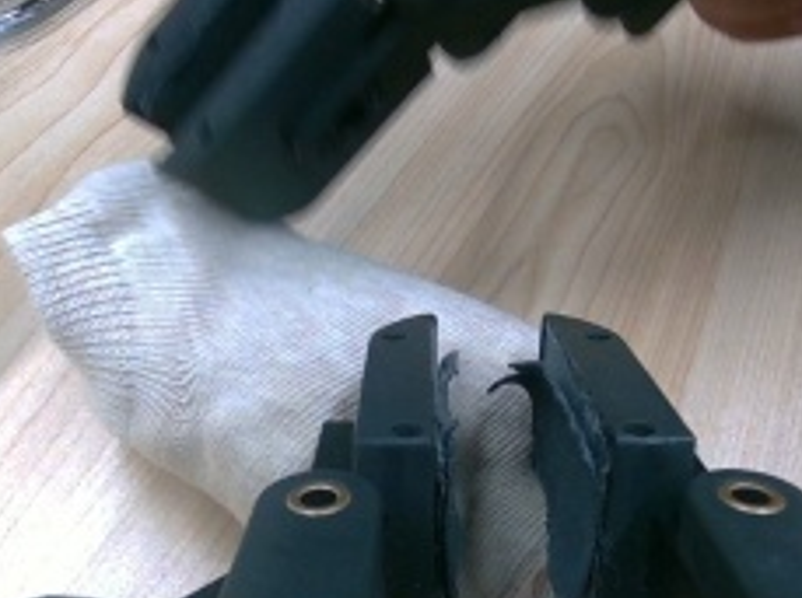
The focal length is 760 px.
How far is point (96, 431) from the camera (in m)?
0.135
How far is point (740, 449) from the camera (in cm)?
14.0
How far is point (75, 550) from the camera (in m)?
0.122
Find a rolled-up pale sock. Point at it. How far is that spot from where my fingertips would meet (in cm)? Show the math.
Where the fingertips would meet: pixel (502, 409), depth ≈ 11.2 cm
Rolled-up pale sock: pixel (215, 316), depth ≈ 10.0 cm
Ahead = object depth − fingertip depth = 10.0 − 11.2 = -1.2 cm
Right of the fingertips ≈ -3.9 cm
Down from the fingertips ≈ -1.2 cm
Distance = √(ahead² + right² + down²) = √((-1.2)² + (-3.9)² + (-1.2)²) = 4.3 cm
